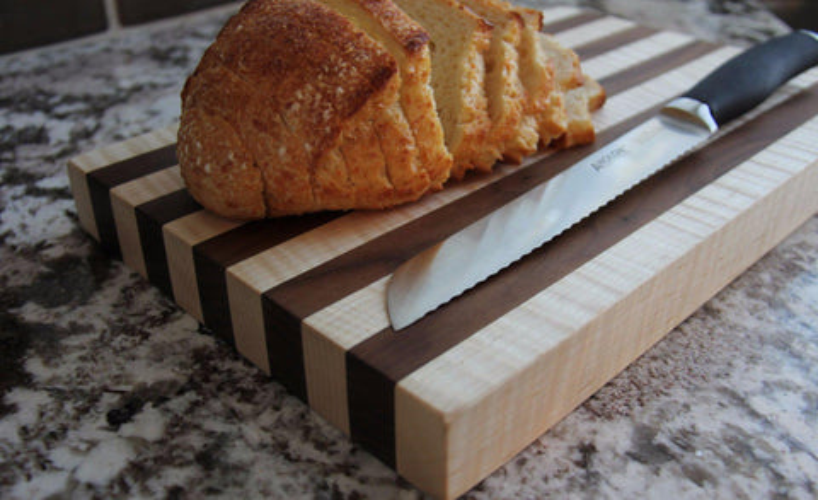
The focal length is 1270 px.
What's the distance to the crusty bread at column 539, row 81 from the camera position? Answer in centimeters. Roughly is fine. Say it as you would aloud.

Seventy-seven centimetres

